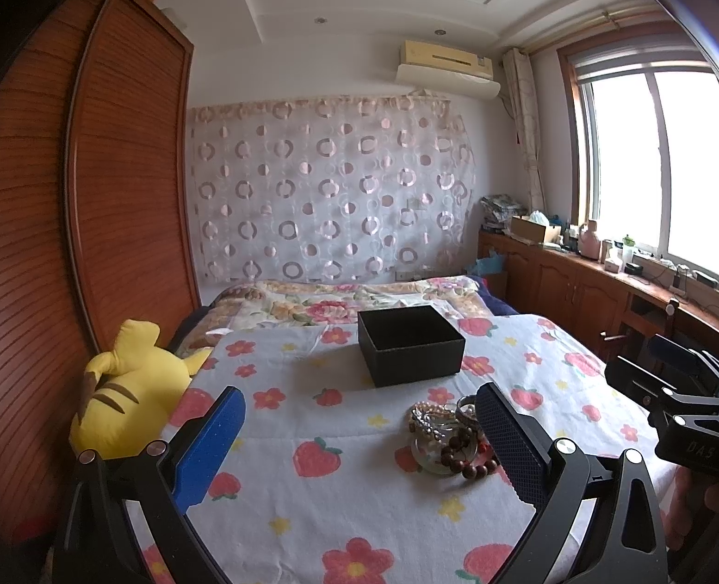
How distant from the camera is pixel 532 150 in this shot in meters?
1.774

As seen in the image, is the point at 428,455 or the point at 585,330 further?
the point at 585,330

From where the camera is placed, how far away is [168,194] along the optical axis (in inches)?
38.28

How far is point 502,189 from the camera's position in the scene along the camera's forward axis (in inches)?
87.48

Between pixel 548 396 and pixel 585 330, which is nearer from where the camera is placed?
pixel 548 396

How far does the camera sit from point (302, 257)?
220.8 centimetres

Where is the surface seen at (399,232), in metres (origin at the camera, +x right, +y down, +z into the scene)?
(0.320, -0.478, 2.241)

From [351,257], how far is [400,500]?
2.113m

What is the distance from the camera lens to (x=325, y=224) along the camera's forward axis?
7.044 feet

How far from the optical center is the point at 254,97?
5.748 ft

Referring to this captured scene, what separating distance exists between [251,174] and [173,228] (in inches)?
42.95

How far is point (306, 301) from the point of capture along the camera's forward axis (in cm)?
137.0

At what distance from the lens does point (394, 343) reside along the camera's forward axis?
0.469 m

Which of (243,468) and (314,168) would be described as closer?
(243,468)

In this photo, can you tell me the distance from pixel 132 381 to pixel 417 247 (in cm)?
214.6

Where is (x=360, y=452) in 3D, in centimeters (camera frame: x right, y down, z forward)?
(0.1, 16.4, 25.9)

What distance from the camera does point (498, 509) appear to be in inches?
6.93

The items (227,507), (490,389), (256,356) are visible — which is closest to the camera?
(490,389)

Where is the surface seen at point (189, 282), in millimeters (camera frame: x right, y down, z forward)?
(-818, -53, 1203)

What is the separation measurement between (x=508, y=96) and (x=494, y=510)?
2876 mm

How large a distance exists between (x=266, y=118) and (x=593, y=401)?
2380 millimetres

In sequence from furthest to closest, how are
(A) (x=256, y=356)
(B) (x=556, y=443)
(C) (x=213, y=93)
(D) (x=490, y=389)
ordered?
(C) (x=213, y=93) > (A) (x=256, y=356) > (D) (x=490, y=389) > (B) (x=556, y=443)

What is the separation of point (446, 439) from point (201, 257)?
233.1cm
